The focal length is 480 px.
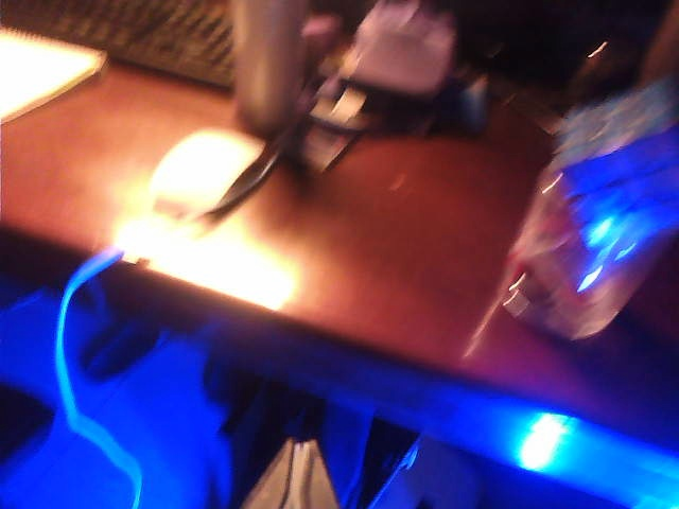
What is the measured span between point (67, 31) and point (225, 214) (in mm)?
361

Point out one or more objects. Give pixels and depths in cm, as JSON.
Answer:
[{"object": "cup", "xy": [595, 243], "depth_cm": 26.1}]

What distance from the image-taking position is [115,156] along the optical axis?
0.400m

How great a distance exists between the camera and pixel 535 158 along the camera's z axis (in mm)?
503

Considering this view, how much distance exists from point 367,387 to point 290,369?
5.3 cm

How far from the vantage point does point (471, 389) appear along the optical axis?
0.276m

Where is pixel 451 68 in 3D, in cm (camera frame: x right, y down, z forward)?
(11.9, -21.6, 55.7)

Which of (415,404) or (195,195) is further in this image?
(195,195)

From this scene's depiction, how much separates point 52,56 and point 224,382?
0.785 metres

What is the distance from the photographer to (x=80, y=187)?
36.2 cm

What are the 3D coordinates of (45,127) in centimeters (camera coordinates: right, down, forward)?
(-26.3, -11.1, 41.9)

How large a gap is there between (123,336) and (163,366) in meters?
0.113

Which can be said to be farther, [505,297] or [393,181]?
[393,181]

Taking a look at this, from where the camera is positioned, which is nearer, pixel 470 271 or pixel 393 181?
pixel 470 271

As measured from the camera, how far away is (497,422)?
28.2 cm

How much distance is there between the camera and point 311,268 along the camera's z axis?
32.9 centimetres

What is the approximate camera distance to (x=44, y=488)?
87.2 centimetres

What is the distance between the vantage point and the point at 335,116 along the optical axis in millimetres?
500
